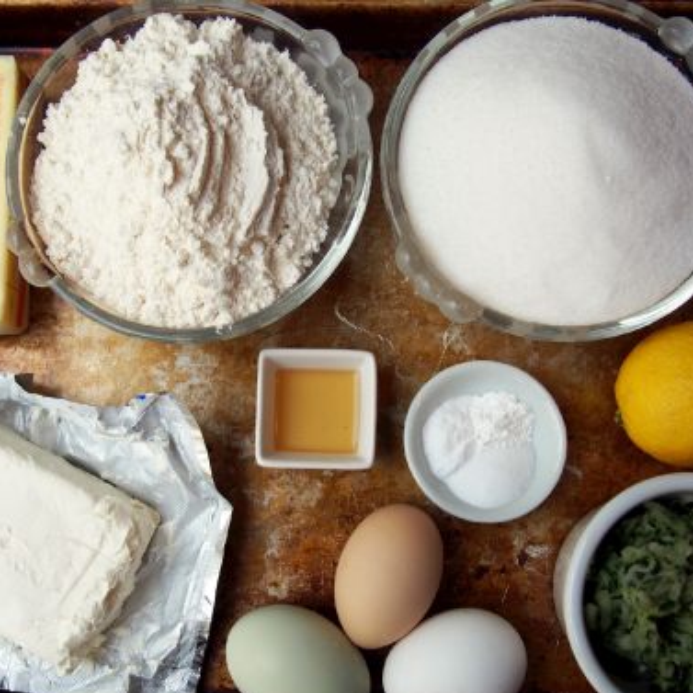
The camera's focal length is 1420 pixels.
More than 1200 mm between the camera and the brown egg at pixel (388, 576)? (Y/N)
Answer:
N
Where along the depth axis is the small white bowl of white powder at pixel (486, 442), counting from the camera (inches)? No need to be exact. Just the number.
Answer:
24
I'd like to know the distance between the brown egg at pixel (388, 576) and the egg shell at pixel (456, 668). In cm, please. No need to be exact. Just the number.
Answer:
5
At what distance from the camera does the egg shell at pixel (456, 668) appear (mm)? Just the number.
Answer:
571
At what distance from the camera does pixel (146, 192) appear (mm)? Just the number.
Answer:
552
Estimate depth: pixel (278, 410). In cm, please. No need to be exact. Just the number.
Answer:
62
